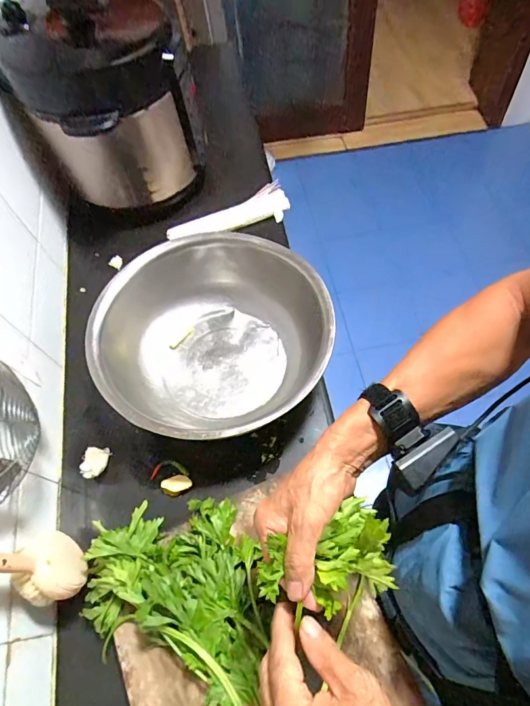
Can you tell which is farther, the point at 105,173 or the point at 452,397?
the point at 105,173

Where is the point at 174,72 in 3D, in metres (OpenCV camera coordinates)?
(-0.136, -0.430, 0.749)

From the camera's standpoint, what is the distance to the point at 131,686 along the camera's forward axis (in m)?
0.406

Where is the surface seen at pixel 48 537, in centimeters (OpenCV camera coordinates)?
(-25.1, 22.4, 45.8)

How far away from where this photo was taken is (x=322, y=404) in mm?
600

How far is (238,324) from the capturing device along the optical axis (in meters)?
0.711

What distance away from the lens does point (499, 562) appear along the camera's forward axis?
25.7cm

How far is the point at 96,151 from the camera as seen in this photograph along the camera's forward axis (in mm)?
734

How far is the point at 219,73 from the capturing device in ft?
4.604

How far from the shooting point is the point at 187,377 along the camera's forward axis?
663mm

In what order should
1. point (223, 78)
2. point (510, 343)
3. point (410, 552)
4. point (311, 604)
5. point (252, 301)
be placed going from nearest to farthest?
point (311, 604) → point (510, 343) → point (410, 552) → point (252, 301) → point (223, 78)

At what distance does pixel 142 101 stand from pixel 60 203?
22.7 centimetres

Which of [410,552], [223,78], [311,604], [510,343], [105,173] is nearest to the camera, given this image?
[311,604]

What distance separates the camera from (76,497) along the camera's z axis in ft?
2.188

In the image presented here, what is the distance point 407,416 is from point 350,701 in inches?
8.61

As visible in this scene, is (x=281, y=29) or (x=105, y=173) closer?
(x=105, y=173)

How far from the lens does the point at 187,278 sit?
0.696 m

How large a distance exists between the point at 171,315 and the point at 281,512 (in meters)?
0.457

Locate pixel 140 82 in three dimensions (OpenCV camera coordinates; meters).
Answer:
(-0.188, -0.408, 0.743)

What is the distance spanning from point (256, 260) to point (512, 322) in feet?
1.385

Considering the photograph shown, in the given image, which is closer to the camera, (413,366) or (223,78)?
(413,366)

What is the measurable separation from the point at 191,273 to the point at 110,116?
254 millimetres

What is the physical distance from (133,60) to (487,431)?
75.0 cm
